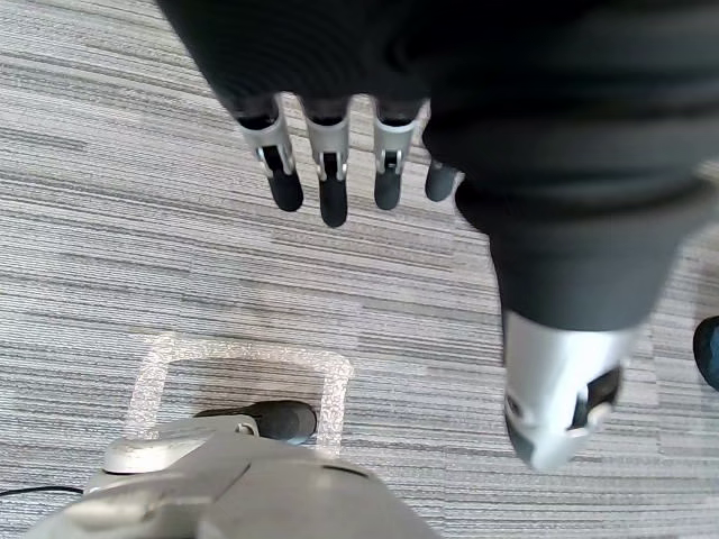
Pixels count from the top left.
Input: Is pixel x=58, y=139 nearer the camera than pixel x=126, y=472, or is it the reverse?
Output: pixel x=126, y=472
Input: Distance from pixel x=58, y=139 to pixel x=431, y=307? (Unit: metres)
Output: 0.676 m
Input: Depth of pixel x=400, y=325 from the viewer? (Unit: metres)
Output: 0.604 m
